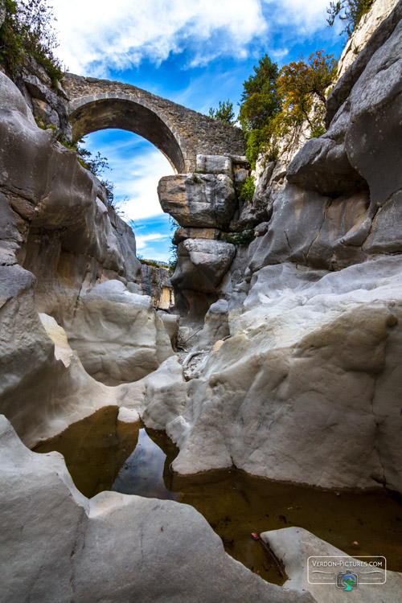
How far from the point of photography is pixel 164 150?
17.5m

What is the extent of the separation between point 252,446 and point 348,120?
5.47 meters

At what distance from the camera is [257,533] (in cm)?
209

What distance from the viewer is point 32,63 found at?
722 cm

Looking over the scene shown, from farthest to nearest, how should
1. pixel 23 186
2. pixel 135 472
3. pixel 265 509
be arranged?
1. pixel 23 186
2. pixel 135 472
3. pixel 265 509

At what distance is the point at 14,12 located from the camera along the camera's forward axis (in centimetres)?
633

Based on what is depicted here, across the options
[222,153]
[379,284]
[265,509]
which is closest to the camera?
[265,509]

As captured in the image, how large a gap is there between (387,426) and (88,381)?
4.41 meters

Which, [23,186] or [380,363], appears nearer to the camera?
[380,363]

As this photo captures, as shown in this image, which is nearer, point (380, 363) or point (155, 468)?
point (380, 363)

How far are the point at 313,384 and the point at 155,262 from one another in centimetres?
2142

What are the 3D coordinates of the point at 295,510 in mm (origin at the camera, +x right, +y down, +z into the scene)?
(778, 1717, 2338)

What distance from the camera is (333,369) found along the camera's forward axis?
2799 mm

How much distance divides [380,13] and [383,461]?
27.9 feet

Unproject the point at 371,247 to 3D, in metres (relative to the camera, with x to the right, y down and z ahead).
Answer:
(2.67, -0.85, 4.46)

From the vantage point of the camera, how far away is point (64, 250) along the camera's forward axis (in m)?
6.52

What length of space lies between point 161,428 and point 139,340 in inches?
104

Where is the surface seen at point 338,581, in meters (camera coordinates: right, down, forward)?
(0.78, 1.58, 1.60)

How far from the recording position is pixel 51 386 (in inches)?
154

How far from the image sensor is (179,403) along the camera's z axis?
4285 mm

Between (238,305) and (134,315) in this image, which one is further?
(238,305)

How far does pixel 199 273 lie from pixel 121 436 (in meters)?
11.3

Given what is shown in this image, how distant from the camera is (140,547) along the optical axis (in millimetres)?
1550
